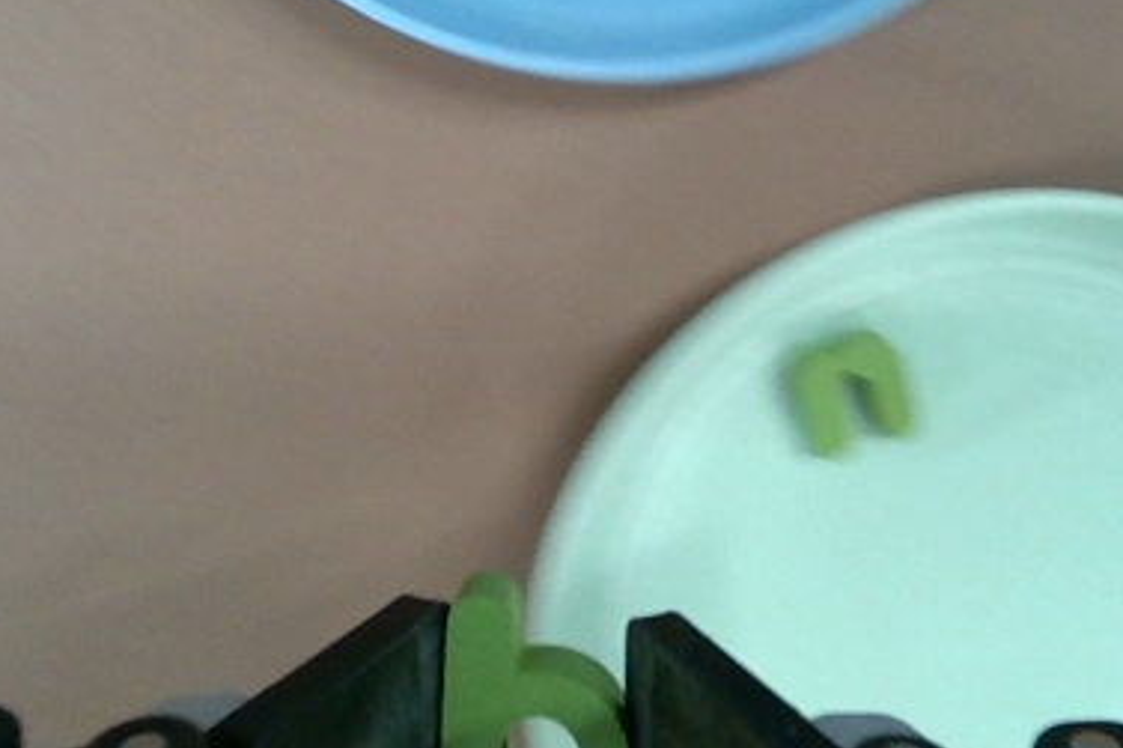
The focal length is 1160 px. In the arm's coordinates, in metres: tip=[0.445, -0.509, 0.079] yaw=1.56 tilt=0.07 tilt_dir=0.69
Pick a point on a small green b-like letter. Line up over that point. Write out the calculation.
Small green b-like letter: at (501, 683)
Spot straight below the gripper: (541, 672)
Gap right in the picture: about -0.004 m
Gap up in the picture: about 0.011 m
Picture right, in the arm's axes = (cos(yaw), sin(yaw)) = (cos(1.56), sin(1.56)) = (0.011, 1.000)
Picture up, in the arm's axes = (-sin(yaw), cos(yaw)) = (-1.000, 0.011)
Move = gap right * picture right + gap up * picture up = -0.004 * (0.011, 1.000) + 0.011 * (-1.000, 0.011) = (-0.011, -0.004) m
Target = tip + move = (0.445, -0.509) + (-0.011, -0.004) = (0.434, -0.513) m
Distance to move = sqrt((-0.011)^2 + (-0.004)^2) = 0.012 m
Lined up to begin with (within 0.02 m)? 0.012 < 0.02, so yes
